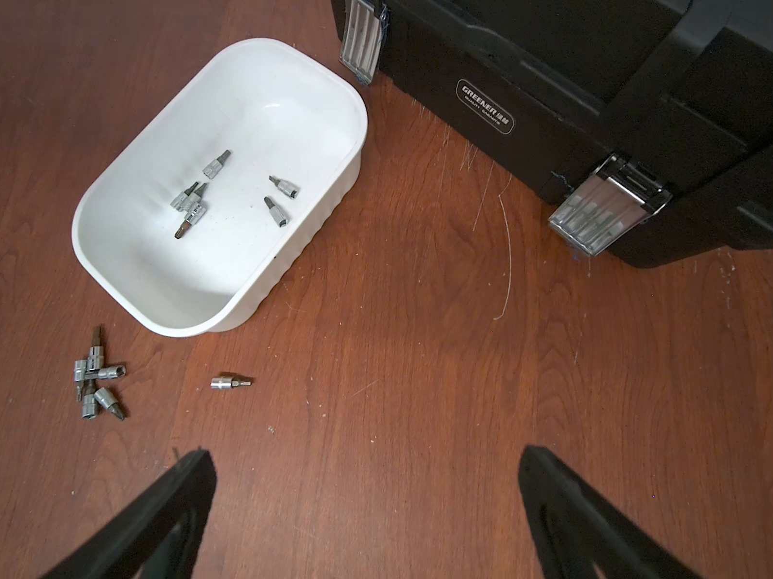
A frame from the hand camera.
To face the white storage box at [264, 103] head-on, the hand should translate 118 mm left and 95 mm up.
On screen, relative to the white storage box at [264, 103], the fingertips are lower.
